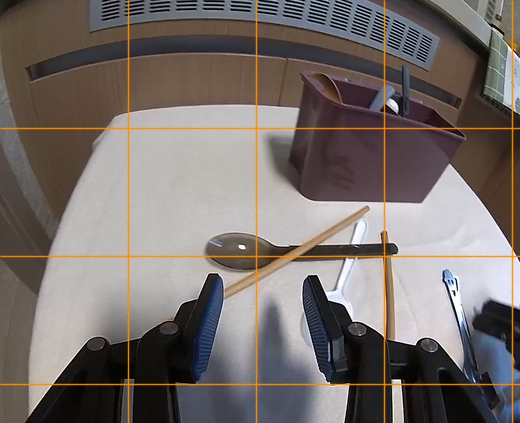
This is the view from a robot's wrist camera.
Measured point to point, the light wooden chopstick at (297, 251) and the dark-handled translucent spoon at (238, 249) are forty-five millimetres apart.
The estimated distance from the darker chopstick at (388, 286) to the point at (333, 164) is one hundred seventeen millimetres.
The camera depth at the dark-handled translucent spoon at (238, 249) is one hundred eighty-two millimetres.
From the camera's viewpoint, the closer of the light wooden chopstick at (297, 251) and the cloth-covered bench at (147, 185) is the light wooden chopstick.
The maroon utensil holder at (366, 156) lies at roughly two hundred eight millimetres from the camera.
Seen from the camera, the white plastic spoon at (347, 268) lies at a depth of one hundred ninety-three millimetres.
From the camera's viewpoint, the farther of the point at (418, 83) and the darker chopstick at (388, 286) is the point at (418, 83).
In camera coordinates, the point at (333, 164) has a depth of two hundred fourteen millimetres.
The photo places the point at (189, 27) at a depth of two hundred seventy-one millimetres.
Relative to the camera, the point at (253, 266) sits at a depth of one hundred eighty millimetres.
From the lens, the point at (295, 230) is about two hundred sixteen millimetres away.
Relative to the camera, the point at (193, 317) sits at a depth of eighty-four millimetres.
